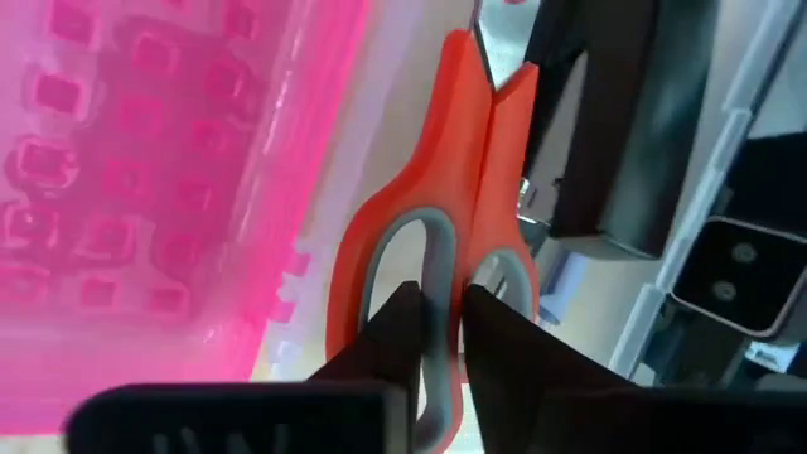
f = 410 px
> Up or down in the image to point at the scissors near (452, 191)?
Up, in the image.
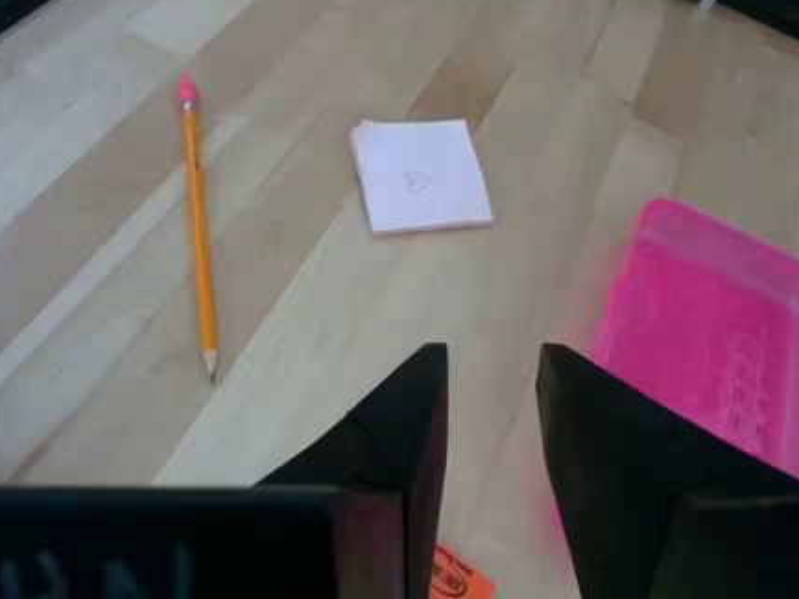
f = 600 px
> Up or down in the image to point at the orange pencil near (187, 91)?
Up, in the image.
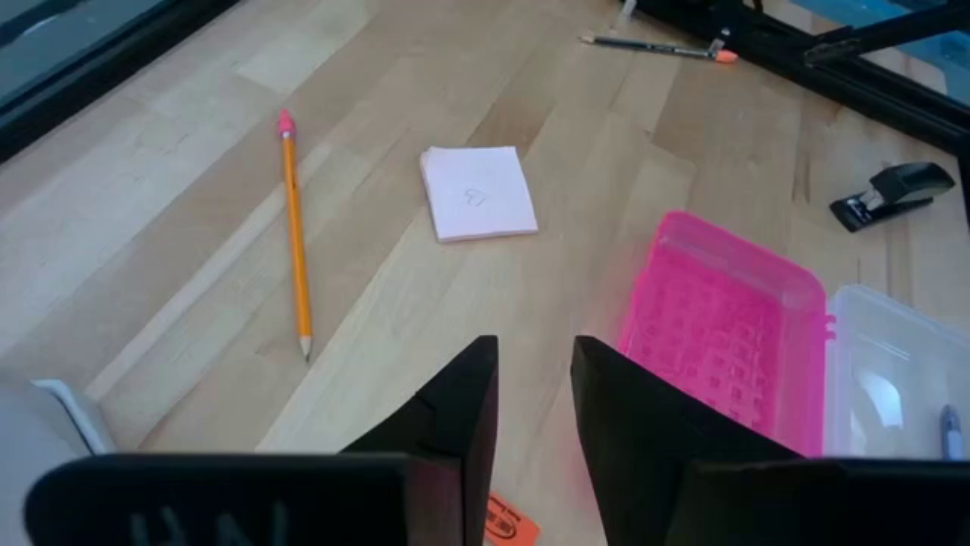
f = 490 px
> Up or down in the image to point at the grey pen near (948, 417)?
Down, in the image.
